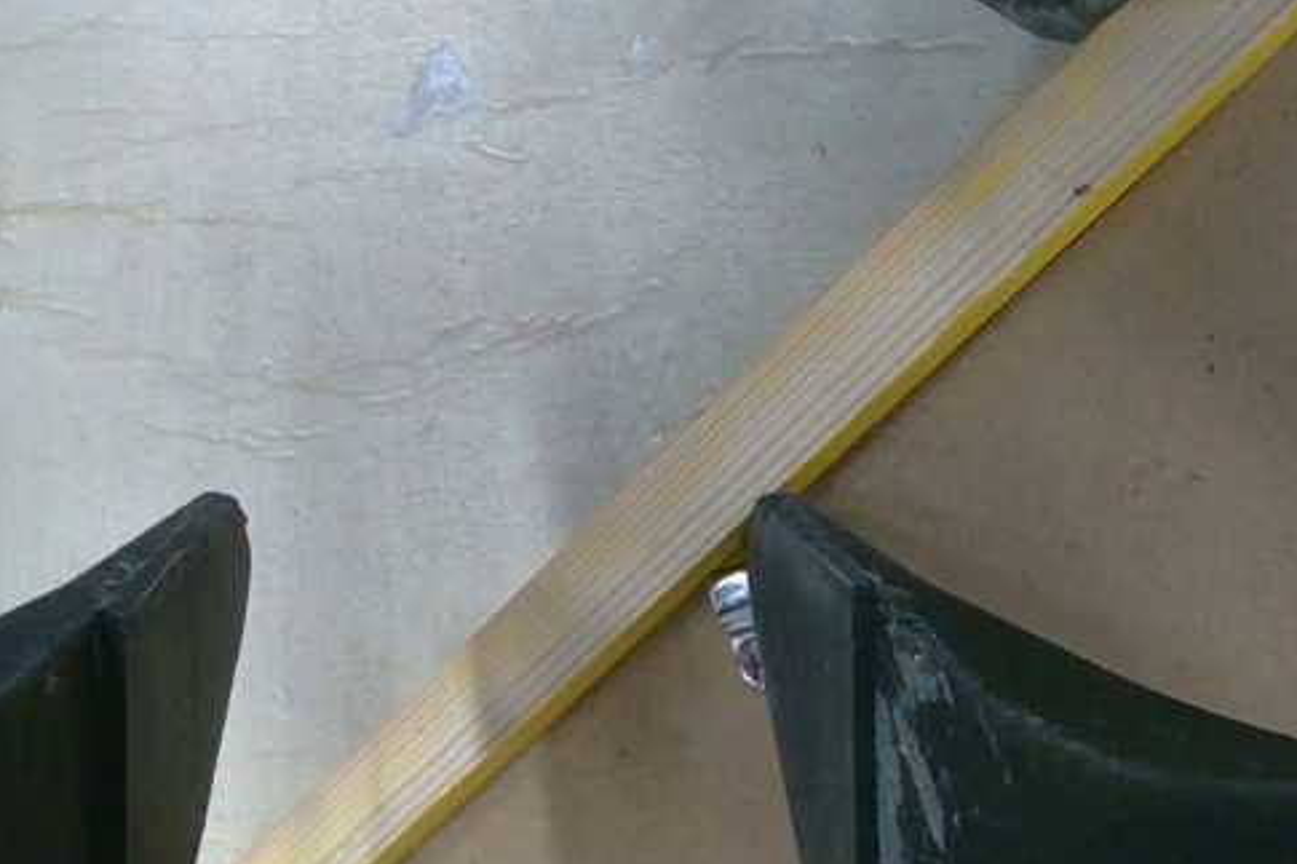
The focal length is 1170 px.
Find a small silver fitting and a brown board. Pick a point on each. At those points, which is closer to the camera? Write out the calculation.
Small silver fitting: pixel (726, 592), depth ~ 15.6 cm
Brown board: pixel (1255, 464), depth ~ 12.5 cm
Compare the depths: 12.5 < 15.6
Closer: brown board
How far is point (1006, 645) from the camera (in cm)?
9.4
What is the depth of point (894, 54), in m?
0.167
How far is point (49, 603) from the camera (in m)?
0.105
